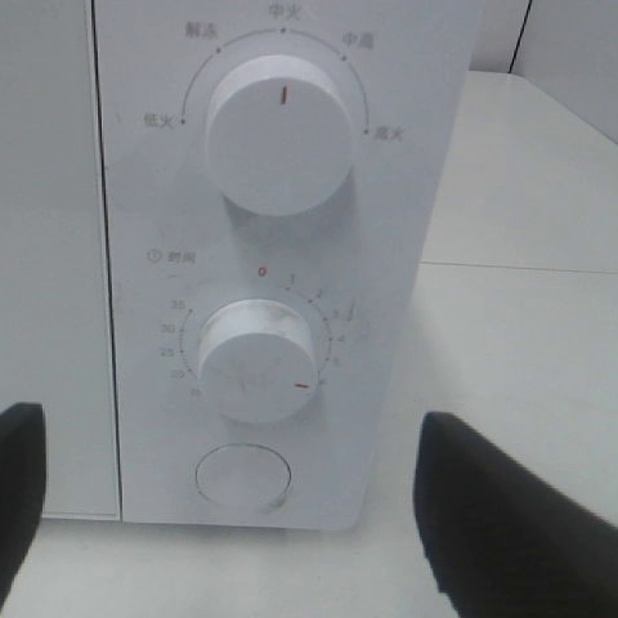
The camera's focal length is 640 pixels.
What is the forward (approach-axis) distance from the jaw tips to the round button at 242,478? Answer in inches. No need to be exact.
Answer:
4in
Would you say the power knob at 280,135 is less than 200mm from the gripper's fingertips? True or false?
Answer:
true
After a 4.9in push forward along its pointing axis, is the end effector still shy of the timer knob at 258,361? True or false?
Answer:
false
